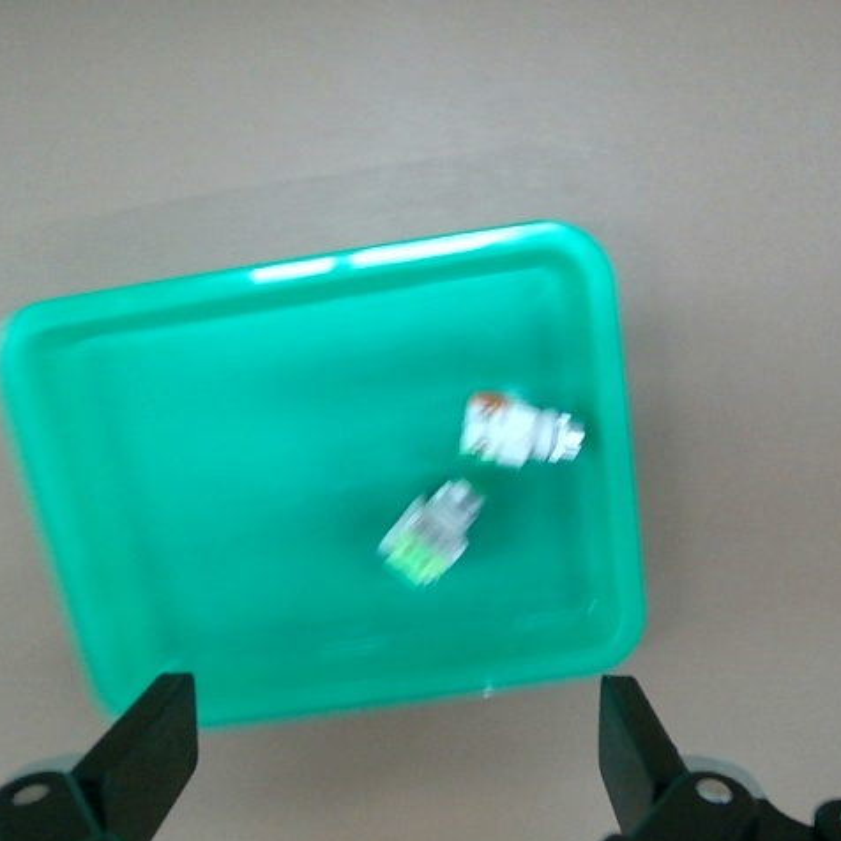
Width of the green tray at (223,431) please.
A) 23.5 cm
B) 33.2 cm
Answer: B
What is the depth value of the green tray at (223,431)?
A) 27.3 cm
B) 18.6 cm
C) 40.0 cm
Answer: C
